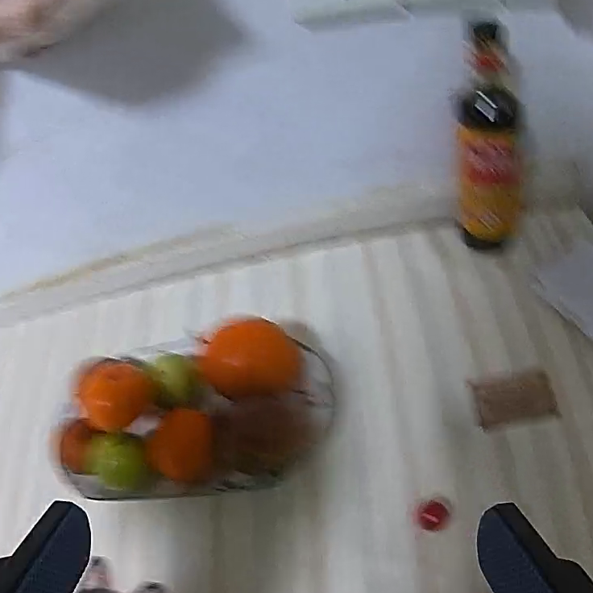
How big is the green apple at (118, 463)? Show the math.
True size ≈ 4.9 cm
Edges: (115, 432), (122, 491)
Size in the image = √((122 − 115)² + (491 − 432)²) = 59 px
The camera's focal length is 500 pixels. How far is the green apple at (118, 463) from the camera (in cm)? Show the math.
Distance from the camera = focal length × true size ÷ size in the image = 500 × 4.9 ÷ 59 = 41.5 cm
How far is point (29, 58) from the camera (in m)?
0.337
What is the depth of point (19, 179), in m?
0.449
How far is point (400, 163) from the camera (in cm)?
47.6
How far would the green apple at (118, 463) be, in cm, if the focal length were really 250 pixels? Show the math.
Distance from the camera = focal length × true size ÷ size in the image = 250 × 4.9 ÷ 59 = 20.8 cm
